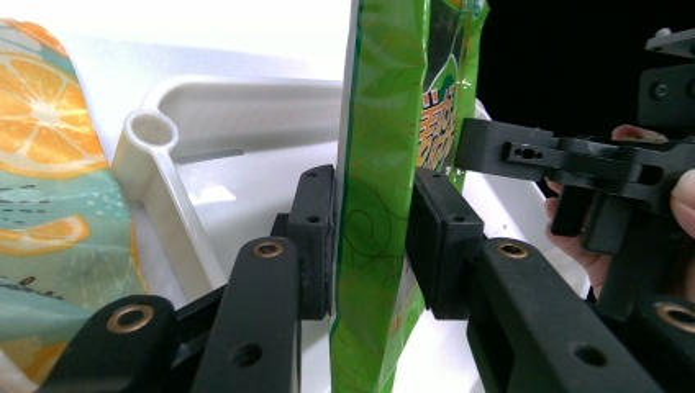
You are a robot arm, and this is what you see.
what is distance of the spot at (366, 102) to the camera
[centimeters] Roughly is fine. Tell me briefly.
The spot at (366, 102) sits 8 cm from the camera.
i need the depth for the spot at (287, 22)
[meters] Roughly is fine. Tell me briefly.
From the lens, the spot at (287, 22) is about 0.27 m away.
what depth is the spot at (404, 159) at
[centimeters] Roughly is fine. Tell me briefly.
The distance from the camera to the spot at (404, 159) is 8 cm.
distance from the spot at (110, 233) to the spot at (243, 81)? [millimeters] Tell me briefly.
The spot at (243, 81) lies at a distance from the spot at (110, 233) of about 84 mm.
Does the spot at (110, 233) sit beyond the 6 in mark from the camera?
Nope.
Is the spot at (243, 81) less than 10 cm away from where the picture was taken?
Nope.
